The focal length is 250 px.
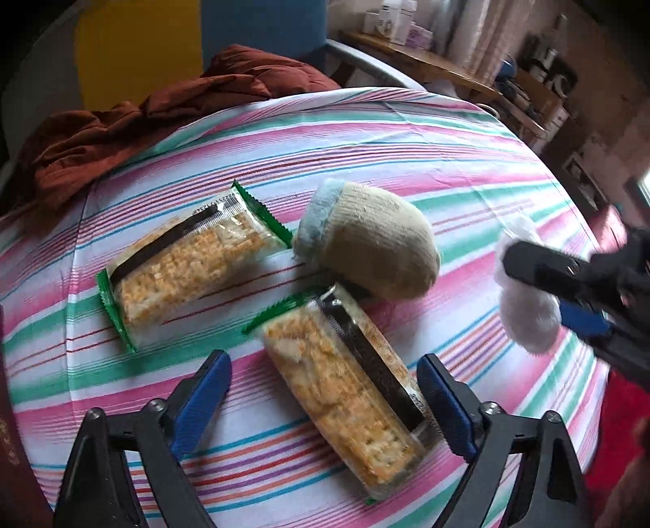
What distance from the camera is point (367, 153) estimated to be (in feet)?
0.653

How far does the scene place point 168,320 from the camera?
0.113 meters

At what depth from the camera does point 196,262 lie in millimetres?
111

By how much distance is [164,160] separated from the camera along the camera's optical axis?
164 millimetres

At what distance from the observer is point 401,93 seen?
0.249 metres

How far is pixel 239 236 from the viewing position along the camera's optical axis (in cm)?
12.0

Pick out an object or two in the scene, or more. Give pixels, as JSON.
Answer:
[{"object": "rumpled rust-brown garment", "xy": [134, 118]}, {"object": "cluttered wooden shelf", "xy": [427, 60]}]

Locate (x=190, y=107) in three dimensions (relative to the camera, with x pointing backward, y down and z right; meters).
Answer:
(-0.161, -0.162, -0.122)

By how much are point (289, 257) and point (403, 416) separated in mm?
103

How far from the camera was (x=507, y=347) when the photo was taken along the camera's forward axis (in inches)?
5.40

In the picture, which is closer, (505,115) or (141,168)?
(141,168)

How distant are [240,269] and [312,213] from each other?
52 millimetres

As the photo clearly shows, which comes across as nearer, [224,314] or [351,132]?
[224,314]

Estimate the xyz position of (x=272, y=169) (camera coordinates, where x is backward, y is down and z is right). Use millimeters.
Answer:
(-172, -87, -39)

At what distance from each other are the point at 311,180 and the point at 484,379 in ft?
0.594

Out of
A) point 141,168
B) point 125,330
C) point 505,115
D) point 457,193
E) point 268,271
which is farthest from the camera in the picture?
point 505,115

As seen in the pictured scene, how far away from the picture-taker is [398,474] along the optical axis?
78 mm

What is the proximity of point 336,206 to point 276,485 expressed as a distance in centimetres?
13.7
